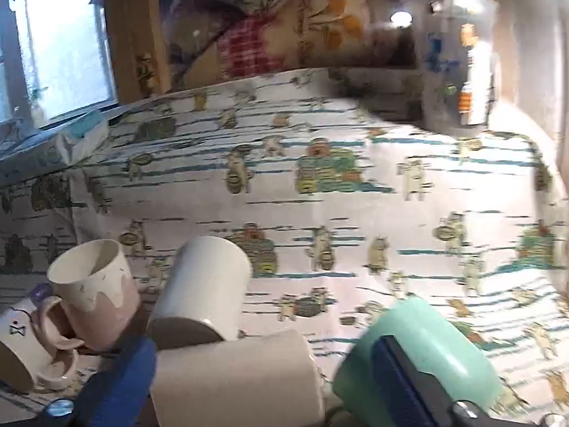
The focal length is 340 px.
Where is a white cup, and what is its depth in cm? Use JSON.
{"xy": [203, 284], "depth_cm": 28.0}
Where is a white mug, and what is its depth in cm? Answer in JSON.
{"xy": [12, 345], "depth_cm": 23.7}
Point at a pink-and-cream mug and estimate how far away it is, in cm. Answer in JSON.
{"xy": [95, 294], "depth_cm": 27.9}
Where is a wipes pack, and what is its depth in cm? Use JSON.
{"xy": [51, 150], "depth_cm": 39.0}
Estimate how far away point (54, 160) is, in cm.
39.8
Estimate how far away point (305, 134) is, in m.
0.369
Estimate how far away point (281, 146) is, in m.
0.361
